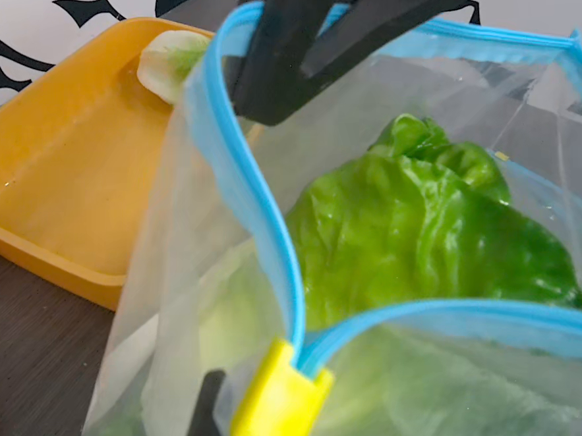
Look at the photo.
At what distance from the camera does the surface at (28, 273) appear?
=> I'd say 0.376 metres.
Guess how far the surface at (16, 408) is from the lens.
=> That's 0.317 metres.
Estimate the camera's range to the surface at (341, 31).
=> Looks like 0.095 metres.
